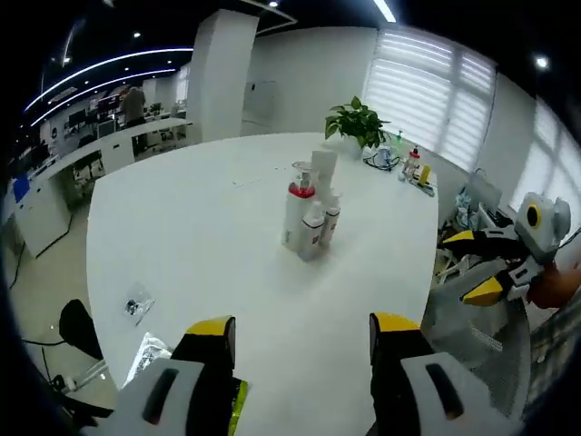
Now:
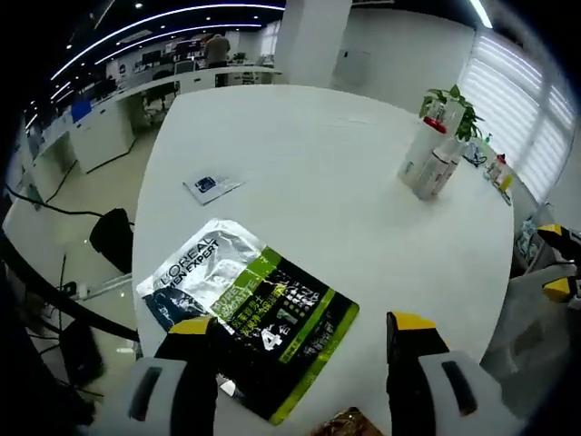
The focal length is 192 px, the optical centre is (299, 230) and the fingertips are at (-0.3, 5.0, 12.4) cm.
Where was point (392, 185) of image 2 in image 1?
[280, 254]
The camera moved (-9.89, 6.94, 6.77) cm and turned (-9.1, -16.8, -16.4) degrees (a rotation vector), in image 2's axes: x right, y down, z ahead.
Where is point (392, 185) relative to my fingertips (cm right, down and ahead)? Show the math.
Same point in image 1: (280, 254)
Lens distortion: too large to triangulate
Depth ~ 28.1 cm
Right of the camera ~ 15.1 cm
Down from the camera ~ -7.3 cm
From the fingertips = (right, down, depth) - fingertips = (15.1, -7.3, 28.1) - (-0.3, 5.0, 12.4) = (15.4, -12.3, 15.7) cm
Between the fingers? no
